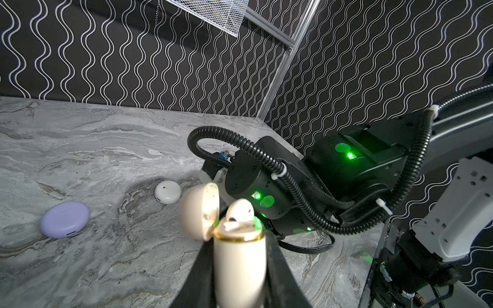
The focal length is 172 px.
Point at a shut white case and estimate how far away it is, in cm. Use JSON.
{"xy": [168, 192], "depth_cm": 33.7}
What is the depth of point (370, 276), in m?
0.40
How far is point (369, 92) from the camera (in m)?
0.68
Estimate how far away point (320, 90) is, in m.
0.82
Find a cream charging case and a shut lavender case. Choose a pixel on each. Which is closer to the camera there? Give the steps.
Cream charging case: at (240, 269), depth: about 6.3 cm
Shut lavender case: at (65, 219), depth: about 23.7 cm
Comparison: 6.3 < 23.7
Answer: cream charging case
